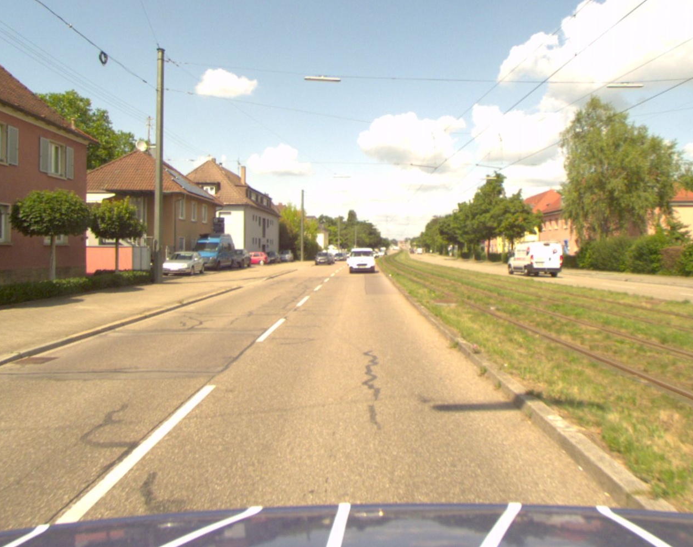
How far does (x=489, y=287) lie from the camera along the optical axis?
778 inches

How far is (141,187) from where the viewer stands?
34637 mm

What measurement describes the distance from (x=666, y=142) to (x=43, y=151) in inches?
1746

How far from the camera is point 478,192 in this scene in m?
76.3

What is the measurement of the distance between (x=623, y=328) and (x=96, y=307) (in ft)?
43.6

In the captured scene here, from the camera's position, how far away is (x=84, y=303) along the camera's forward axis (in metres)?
15.4

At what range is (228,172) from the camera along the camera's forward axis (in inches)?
2447

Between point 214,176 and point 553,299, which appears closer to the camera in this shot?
point 553,299

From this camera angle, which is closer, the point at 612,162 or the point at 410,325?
the point at 410,325

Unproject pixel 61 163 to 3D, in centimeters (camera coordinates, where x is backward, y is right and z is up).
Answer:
(-2159, -1235, 478)

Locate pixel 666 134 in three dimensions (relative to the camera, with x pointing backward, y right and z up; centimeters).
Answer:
(-4163, 2668, 1160)

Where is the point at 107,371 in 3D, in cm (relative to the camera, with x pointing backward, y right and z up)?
(-747, -353, -143)

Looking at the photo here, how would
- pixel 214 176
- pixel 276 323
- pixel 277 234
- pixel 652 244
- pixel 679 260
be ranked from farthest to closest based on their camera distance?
pixel 277 234
pixel 214 176
pixel 652 244
pixel 679 260
pixel 276 323

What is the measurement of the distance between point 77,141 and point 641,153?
39149 mm

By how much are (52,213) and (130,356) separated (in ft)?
33.0

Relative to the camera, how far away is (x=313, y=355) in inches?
326

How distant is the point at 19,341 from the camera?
9412 mm

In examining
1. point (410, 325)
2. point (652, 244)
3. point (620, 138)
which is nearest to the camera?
point (410, 325)

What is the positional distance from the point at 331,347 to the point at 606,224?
4413 cm

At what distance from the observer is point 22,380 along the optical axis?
7.09 m

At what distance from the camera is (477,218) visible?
7432cm

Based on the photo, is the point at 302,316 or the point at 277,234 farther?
the point at 277,234

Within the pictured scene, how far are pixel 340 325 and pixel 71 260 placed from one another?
16455mm
